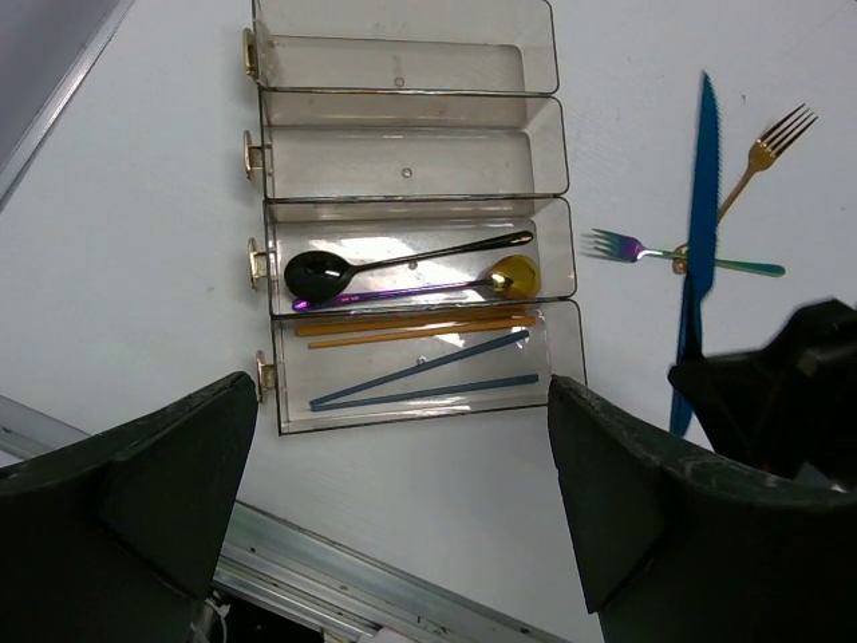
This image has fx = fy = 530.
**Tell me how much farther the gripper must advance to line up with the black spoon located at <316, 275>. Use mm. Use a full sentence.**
Along the gripper's pointing direction, the black spoon located at <316, 275> lies ahead of the fingertips by 197 mm.

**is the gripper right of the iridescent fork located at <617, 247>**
No

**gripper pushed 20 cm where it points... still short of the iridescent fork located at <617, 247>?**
Yes

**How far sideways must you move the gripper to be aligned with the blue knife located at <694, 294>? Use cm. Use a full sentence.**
The left/right displacement of the blue knife located at <694, 294> relative to the tool tip is 15.6 cm to the right.

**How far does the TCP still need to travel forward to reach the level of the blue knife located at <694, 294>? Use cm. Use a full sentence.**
The fingertips would draw even with the blue knife located at <694, 294> after a forward move of 11.5 cm.

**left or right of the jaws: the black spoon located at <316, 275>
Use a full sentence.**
Compared with the jaws, the black spoon located at <316, 275> is off to the left.

